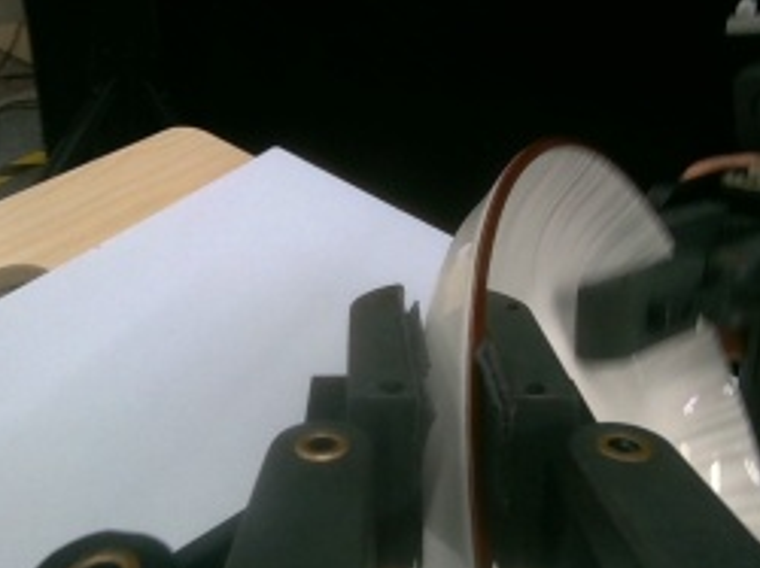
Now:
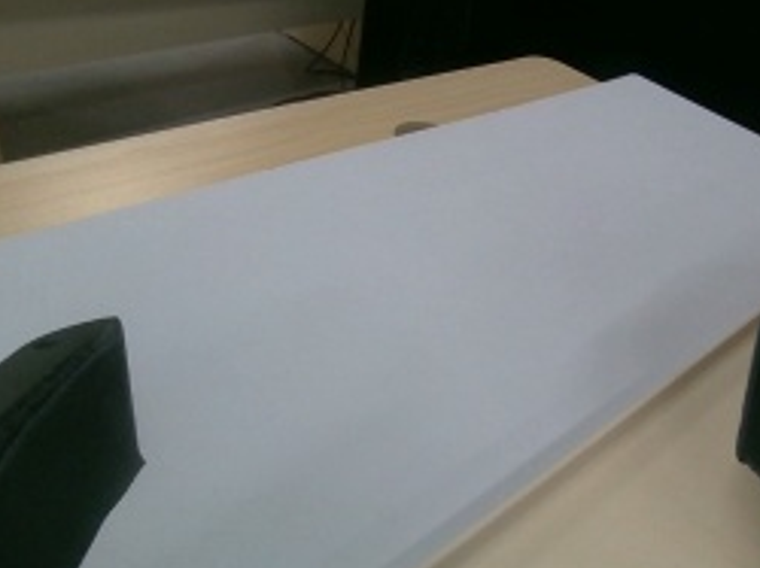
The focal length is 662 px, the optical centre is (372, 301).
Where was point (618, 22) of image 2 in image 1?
[303, 30]
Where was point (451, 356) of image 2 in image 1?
out of view
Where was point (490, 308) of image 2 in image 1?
out of view
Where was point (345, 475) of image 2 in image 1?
out of view
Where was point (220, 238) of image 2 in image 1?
out of view
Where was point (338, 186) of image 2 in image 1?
out of view
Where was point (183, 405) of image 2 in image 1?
out of view
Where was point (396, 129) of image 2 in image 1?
out of view
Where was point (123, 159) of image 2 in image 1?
out of view
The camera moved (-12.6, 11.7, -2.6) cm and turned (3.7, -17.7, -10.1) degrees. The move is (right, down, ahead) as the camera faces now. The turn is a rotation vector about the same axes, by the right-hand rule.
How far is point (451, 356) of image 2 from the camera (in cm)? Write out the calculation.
Same point in image 1: out of view, so can't triangulate
Depth: about 29.8 cm
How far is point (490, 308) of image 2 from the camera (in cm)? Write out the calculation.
Same point in image 1: out of view, so can't triangulate
Depth: about 32.8 cm
